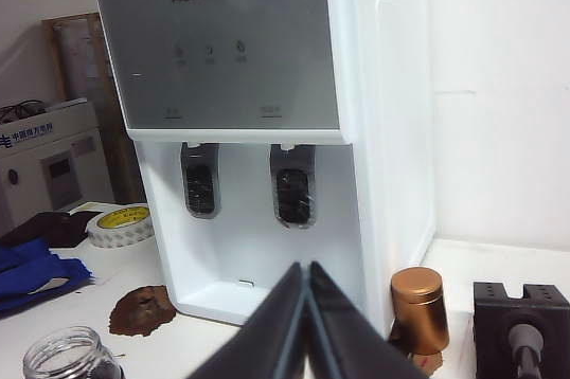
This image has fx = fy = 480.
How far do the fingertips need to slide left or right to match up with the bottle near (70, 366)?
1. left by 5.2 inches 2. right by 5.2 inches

1

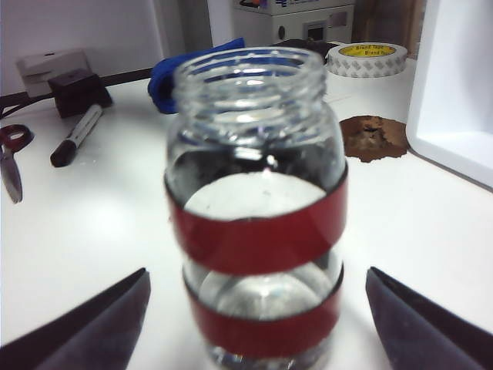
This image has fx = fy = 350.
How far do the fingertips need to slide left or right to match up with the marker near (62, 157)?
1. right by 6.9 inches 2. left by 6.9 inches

2

